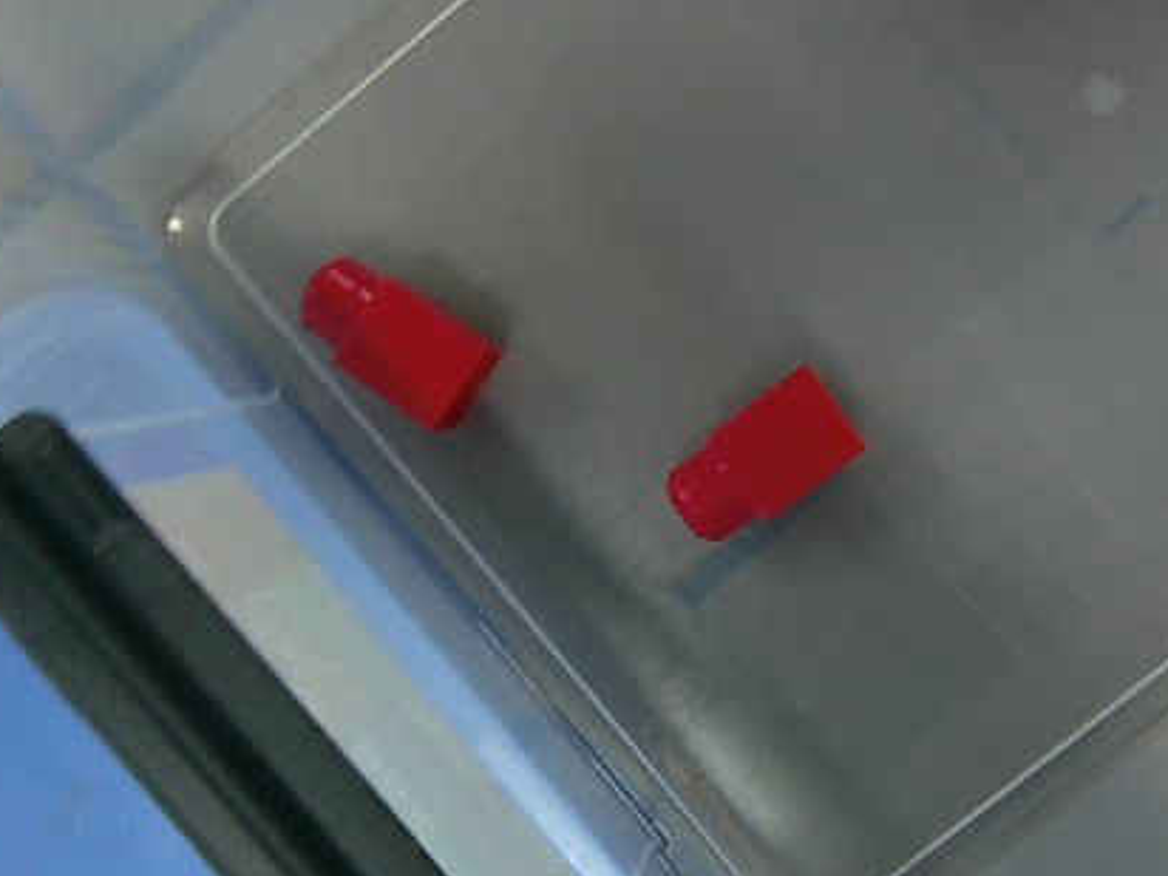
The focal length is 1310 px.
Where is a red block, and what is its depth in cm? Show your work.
Pixel: (403, 347)
Endpoints: (308, 283), (475, 395)
Span in pixels = √((475 - 308)² + (395 - 283)²) = 201 px
Real span ≈ 6.0 cm
Distance from the camera = focal length · real span / span in pixels = 1310 · 6.0 / 201 = 39.1 cm
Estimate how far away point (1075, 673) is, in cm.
42.9
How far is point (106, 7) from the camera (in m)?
0.383
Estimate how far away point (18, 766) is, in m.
0.437
